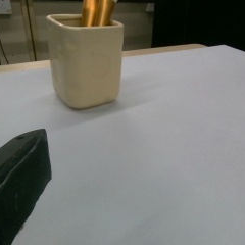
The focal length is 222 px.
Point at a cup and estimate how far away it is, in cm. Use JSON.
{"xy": [86, 58], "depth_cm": 26.3}
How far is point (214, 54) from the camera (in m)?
0.599
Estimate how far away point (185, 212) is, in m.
0.186
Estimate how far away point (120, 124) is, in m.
0.286
